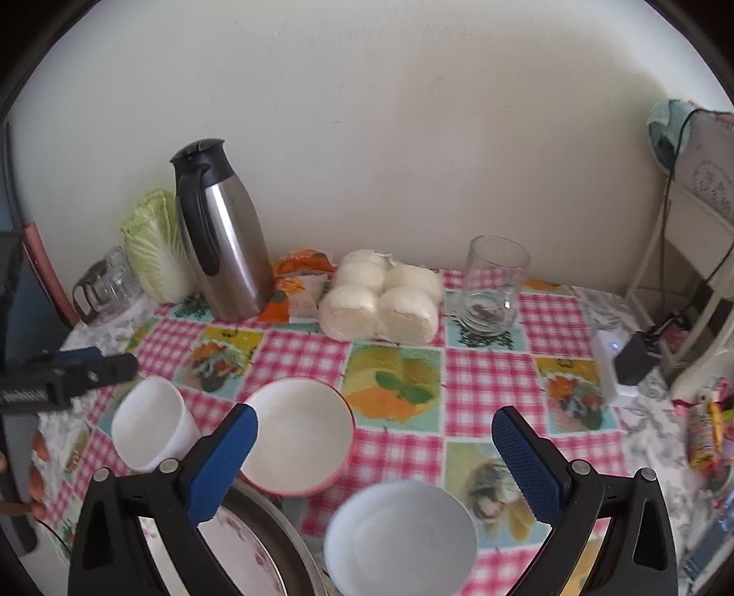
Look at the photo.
**Nearer to camera: the spot at pixel (237, 217), or the spot at pixel (212, 461)?**
the spot at pixel (212, 461)

**From the viewpoint of this shot, is the spot at pixel (529, 280) under 300 mm away? Write 1 for yes and 0 for no.**
0

**Is it the case that the spot at pixel (348, 175) is closer to the camera than the spot at pixel (437, 267)? Write 1 for yes and 0 for no.**
1

**Work out how far the spot at pixel (475, 196) is from the camera's viewpoint. No need to be exact.**
roughly 411 mm

**How much distance separates the camera from the spot at pixel (578, 216)? No need to be exact.**
roughly 383 mm

